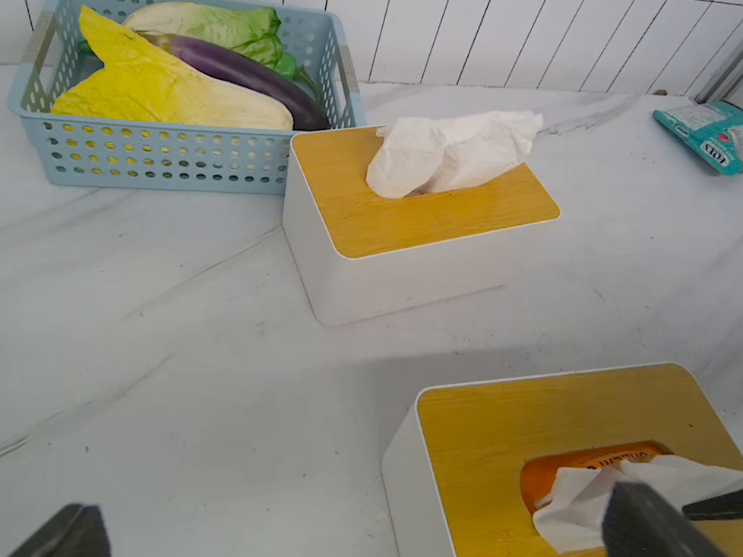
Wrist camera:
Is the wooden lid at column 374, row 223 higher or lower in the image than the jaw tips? Higher
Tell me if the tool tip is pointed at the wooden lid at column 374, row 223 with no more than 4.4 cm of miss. No
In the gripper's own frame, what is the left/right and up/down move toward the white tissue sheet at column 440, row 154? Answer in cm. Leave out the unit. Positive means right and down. 8.4, 3.5
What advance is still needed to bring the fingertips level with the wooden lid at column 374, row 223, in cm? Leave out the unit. 28.1
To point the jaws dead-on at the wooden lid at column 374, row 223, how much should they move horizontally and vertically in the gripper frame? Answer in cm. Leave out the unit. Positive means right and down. 3.6, 8.0
